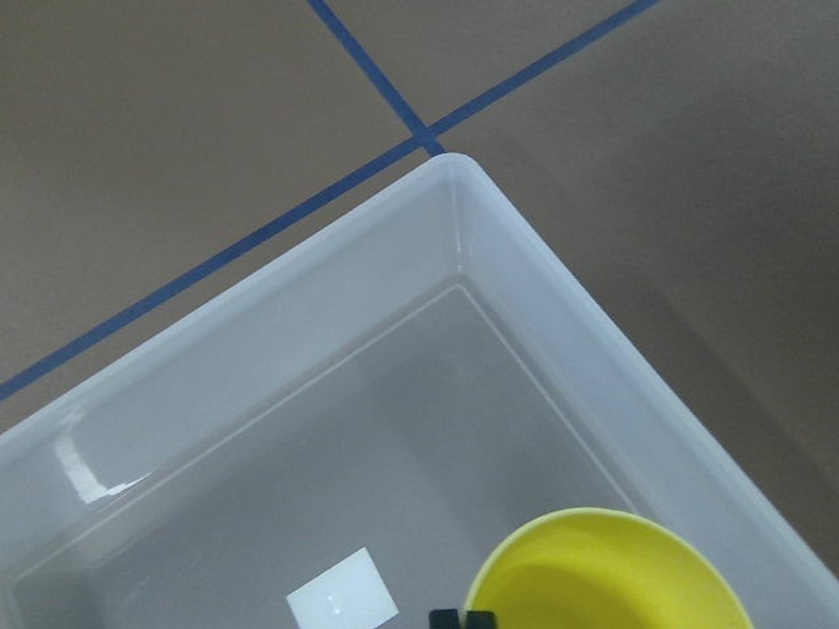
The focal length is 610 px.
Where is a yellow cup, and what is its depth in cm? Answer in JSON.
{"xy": [603, 575], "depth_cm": 21.5}
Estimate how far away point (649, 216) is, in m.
0.35
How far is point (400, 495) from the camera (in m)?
0.31
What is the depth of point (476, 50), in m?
0.41
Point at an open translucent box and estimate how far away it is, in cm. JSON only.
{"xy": [551, 300], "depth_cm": 26.4}
